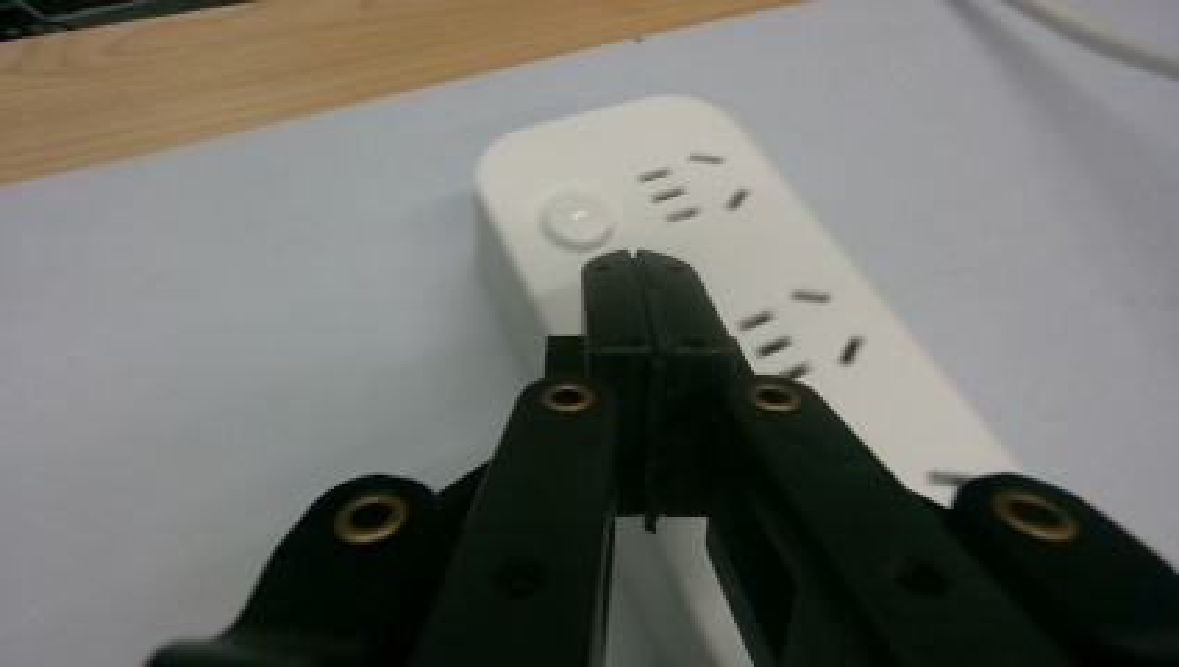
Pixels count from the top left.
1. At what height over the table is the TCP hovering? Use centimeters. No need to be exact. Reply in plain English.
The drop is 4 cm.
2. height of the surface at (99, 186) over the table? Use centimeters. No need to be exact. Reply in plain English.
It's 0 cm up.
